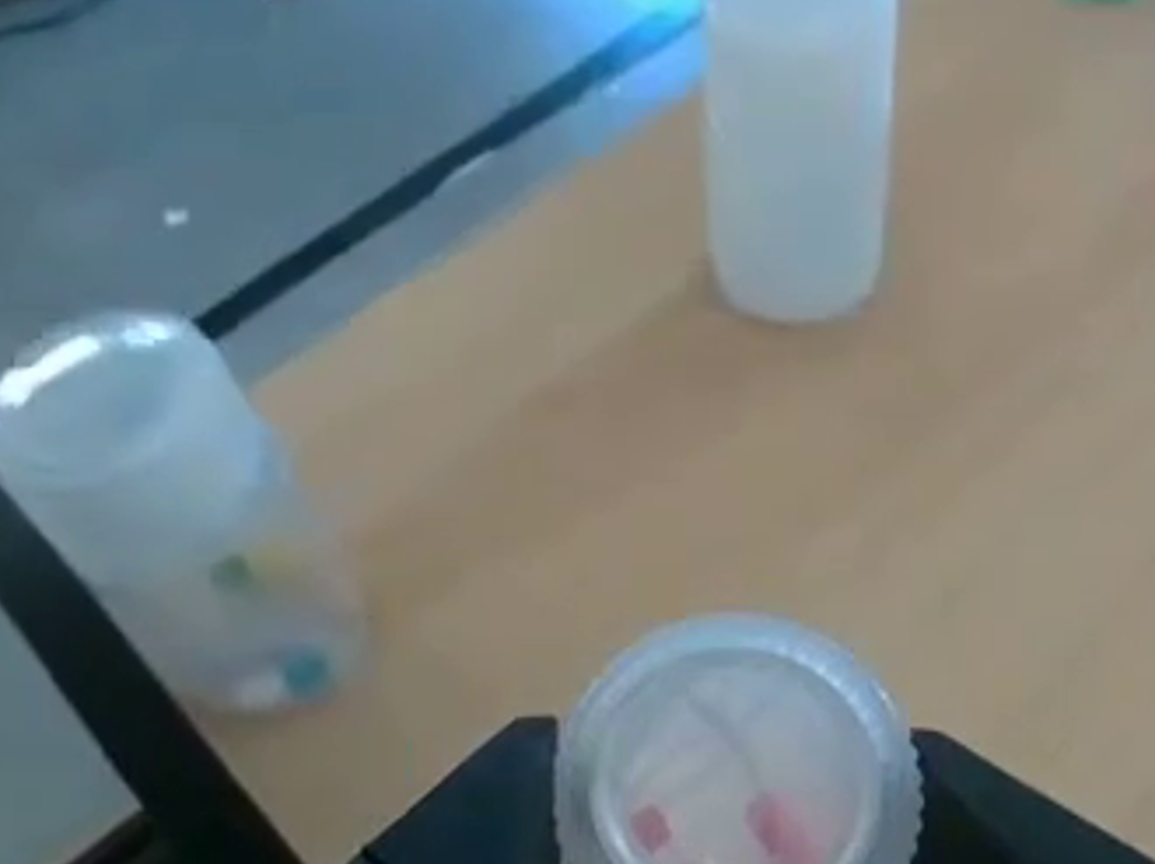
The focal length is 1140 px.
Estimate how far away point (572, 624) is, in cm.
18.9
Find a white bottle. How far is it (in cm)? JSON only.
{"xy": [820, 68], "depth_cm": 17.8}
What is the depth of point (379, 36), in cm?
206.3
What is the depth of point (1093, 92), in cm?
25.0
